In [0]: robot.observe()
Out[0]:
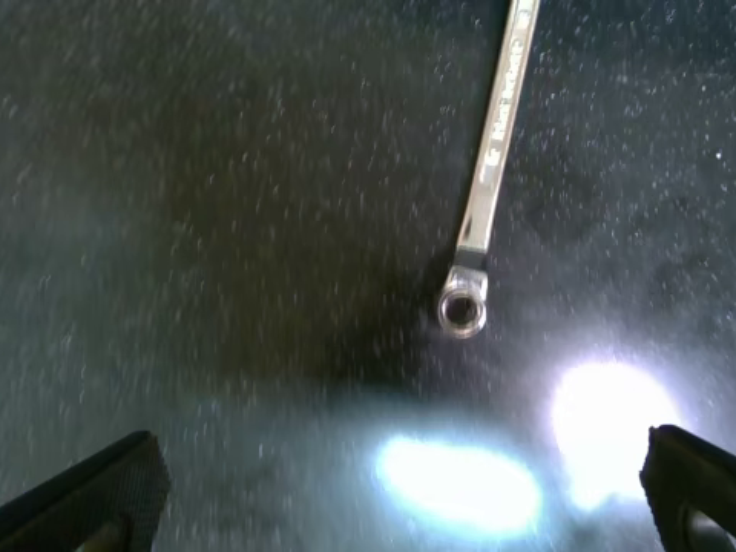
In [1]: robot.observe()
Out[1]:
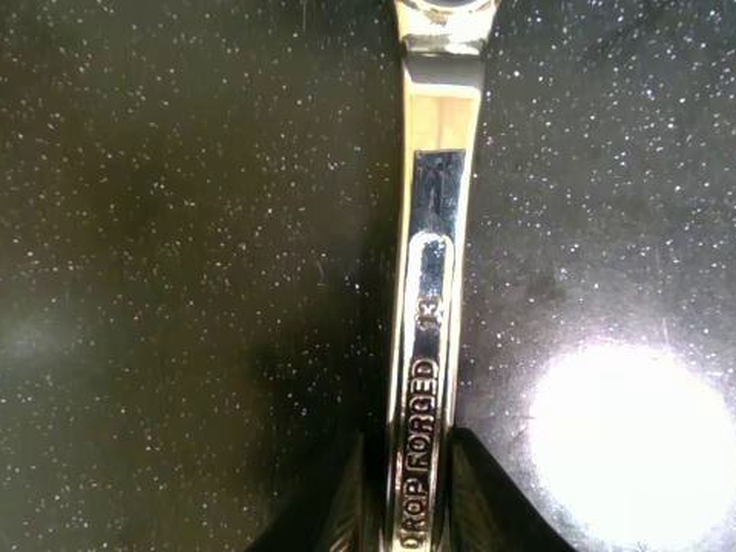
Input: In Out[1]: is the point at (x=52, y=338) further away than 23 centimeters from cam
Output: No.
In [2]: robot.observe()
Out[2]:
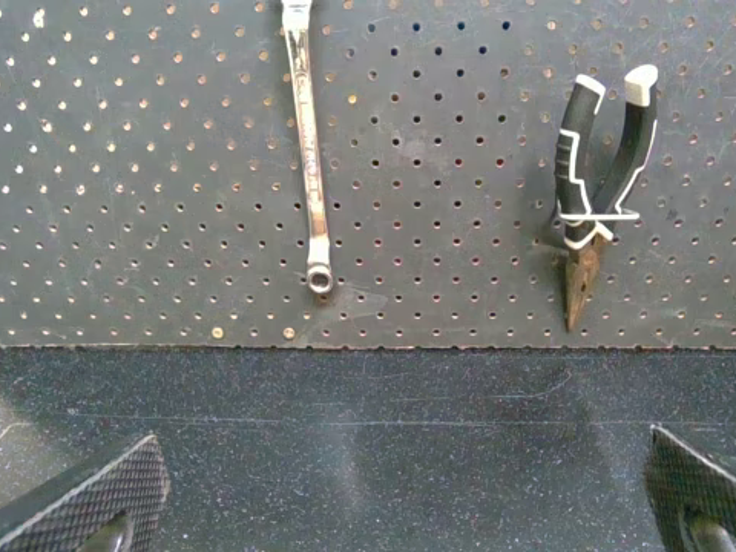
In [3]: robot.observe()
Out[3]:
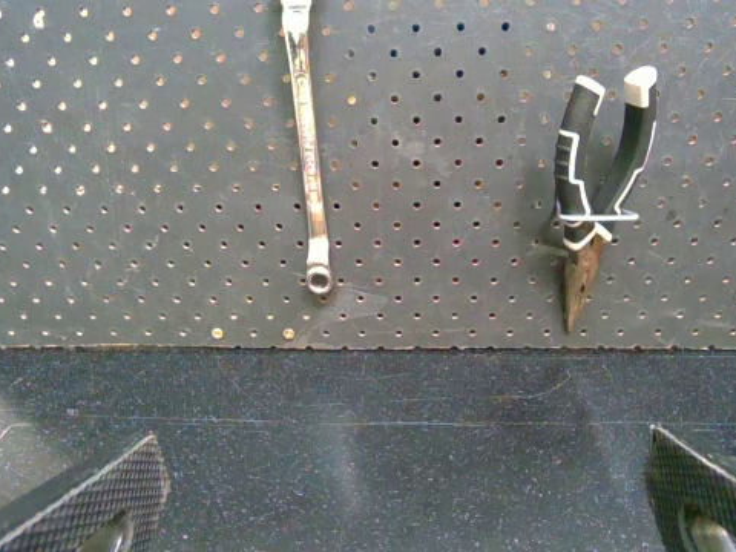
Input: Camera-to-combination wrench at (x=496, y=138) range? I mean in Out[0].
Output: 19.7 centimeters.
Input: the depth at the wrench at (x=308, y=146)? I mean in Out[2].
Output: The depth is 30.9 centimeters.
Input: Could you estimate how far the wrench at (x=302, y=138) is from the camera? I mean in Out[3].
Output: Depth: 30.7 centimeters.
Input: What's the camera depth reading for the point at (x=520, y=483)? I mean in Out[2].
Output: Somewhere near 25.8 centimeters.
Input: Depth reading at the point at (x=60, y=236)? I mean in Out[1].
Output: Roughly 10.8 centimeters.
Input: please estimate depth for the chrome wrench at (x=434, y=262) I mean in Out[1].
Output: About 9.4 centimeters.
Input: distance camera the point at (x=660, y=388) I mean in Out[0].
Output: Somewhere near 18.6 centimeters.
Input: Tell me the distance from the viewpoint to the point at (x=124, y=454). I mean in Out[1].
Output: That's 10.7 centimeters.
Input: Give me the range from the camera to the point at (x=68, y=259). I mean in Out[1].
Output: Around 10.8 centimeters.
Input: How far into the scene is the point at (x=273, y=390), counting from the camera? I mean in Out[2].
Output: Depth: 33.3 centimeters.
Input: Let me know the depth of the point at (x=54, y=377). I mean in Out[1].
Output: Estimated at 10.8 centimeters.
